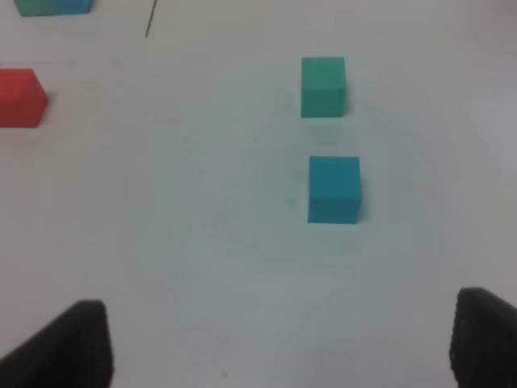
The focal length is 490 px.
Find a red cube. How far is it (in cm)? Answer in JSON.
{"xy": [19, 98], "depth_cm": 45.6}
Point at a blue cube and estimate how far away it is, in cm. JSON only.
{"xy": [334, 189], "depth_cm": 37.8}
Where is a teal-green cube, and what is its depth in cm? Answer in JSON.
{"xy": [324, 87], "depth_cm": 44.4}
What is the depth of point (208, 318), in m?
0.36
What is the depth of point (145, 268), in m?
0.38
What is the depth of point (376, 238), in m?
0.39
